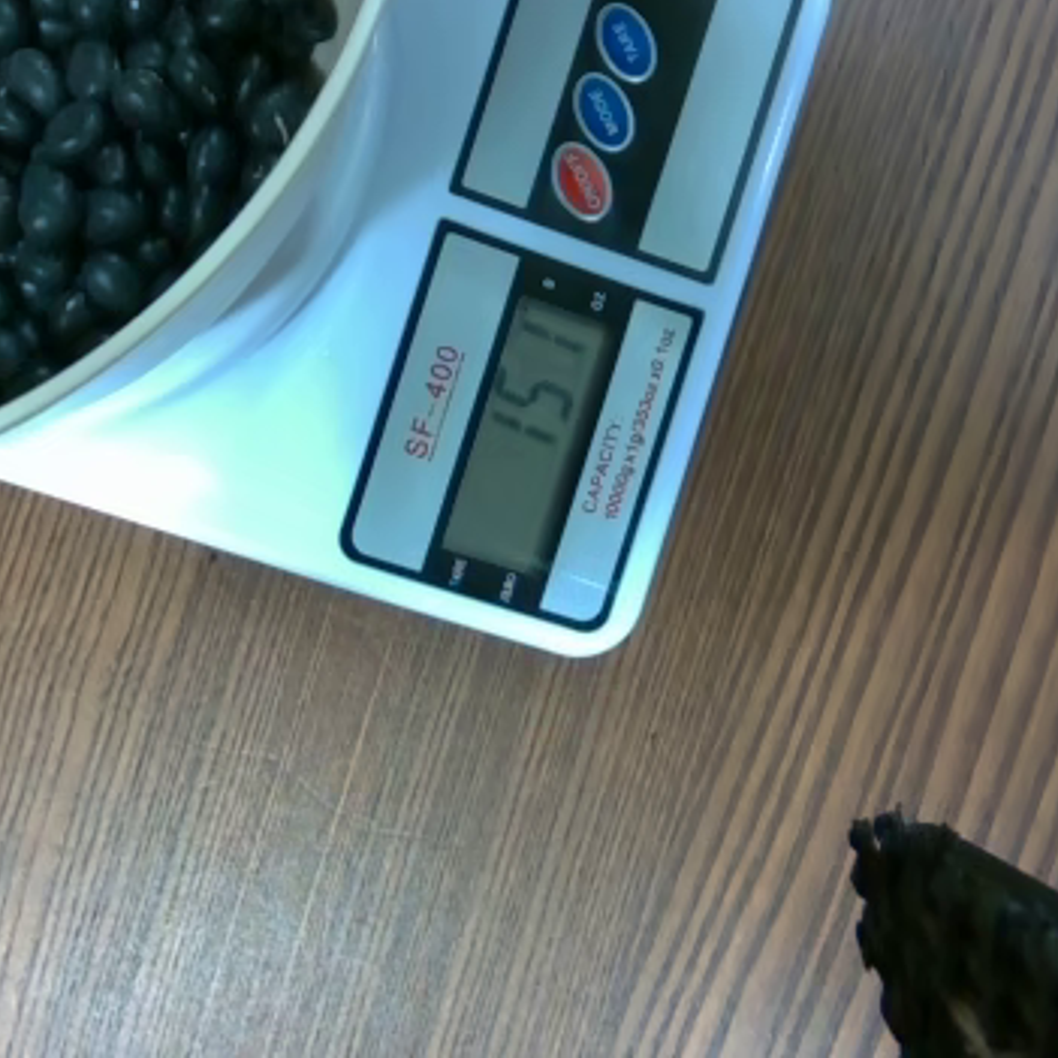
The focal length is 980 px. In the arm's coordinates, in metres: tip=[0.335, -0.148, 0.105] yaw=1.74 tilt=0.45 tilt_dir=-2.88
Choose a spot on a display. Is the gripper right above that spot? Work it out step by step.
Display: pixel (544, 390)
Going straight down, the gripper lands at: (451, 673)
Offset right in the picture ~ 0.017 m
Offset up in the picture ~ 0.059 m
Picture right, in the arm's axes = (cos(yaw), sin(yaw)) = (cos(1.74), sin(1.74)) = (-0.168, 0.986)
Picture up, in the arm's axes = (-sin(yaw), cos(yaw)) = (-0.986, -0.168)
Move = offset right * picture right + offset up * picture up = 0.017 * (-0.168, 0.986) + 0.059 * (-0.986, -0.168) = (-0.061, 0.007) m
Target = tip + move = (0.335, -0.148) + (-0.061, 0.007) = (0.274, -0.141) m
Distance to move = sqrt((-0.061)**2 + 0.007**2) = 0.061 m
Lined up (within 0.02 m)? 0.061 >= 0.02, so no
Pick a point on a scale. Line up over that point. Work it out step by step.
Scale: pixel (411, 435)
Going straight down, the gripper lands at: (451, 673)
Offset right in the picture ~ -0.008 m
Offset up in the picture ~ 0.049 m
Picture right, in the arm's axes = (cos(yaw), sin(yaw)) = (cos(1.74), sin(1.74)) = (-0.168, 0.986)
Picture up, in the arm's axes = (-sin(yaw), cos(yaw)) = (-0.986, -0.168)
Move = offset right * picture right + offset up * picture up = -0.008 * (-0.168, 0.986) + 0.049 * (-0.986, -0.168) = (-0.047, -0.016) m
Target = tip + move = (0.335, -0.148) + (-0.047, -0.016) = (0.288, -0.164) m
Distance to move = sqrt((-0.047)**2 + (-0.016)**2) = 0.050 m
Lined up to begin with (within 0.02 m)? 0.050 >= 0.02, so no
